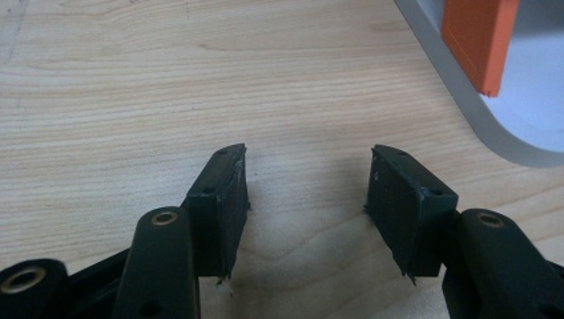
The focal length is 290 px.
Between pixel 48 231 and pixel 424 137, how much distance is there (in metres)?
0.152

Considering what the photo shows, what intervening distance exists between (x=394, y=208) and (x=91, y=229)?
10.5 cm

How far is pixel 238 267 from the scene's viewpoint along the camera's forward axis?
9.9cm

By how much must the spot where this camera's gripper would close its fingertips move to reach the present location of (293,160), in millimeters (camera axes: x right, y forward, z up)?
(-5, 4, 7)

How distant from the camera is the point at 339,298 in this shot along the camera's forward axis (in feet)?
0.308

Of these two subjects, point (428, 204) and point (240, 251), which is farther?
point (240, 251)

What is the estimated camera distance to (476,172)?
0.114 meters

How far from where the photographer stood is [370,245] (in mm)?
102

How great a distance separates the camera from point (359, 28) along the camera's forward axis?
0.503ft

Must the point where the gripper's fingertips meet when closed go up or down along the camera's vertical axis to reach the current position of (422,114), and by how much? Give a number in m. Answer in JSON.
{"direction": "up", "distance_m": 0.027}

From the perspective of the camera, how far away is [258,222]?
4.18 inches

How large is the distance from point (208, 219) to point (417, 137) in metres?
0.095

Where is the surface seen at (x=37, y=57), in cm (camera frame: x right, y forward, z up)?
(-12.5, 14.6, 5.2)

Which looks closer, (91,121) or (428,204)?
(428,204)

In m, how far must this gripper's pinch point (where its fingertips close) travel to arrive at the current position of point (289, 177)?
0.007

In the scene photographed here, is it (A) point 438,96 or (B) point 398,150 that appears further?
(A) point 438,96

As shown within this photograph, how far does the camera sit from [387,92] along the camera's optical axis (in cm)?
13.3

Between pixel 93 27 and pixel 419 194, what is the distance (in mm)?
181

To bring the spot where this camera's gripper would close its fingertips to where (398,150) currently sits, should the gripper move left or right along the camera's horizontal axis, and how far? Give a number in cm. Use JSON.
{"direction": "right", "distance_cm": 2.6}

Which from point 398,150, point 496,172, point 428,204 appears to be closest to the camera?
point 428,204

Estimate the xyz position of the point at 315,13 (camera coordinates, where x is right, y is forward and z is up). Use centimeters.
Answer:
(1.9, 15.9, 8.1)

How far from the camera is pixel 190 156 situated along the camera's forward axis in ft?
0.391

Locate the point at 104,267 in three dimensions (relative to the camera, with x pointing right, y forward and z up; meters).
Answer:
(-0.039, 0.063, -0.024)

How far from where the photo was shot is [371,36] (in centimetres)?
15.1

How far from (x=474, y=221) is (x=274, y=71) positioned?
10.6cm

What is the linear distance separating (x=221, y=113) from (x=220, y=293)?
0.073 m

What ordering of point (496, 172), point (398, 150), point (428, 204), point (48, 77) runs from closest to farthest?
1. point (428, 204)
2. point (398, 150)
3. point (496, 172)
4. point (48, 77)
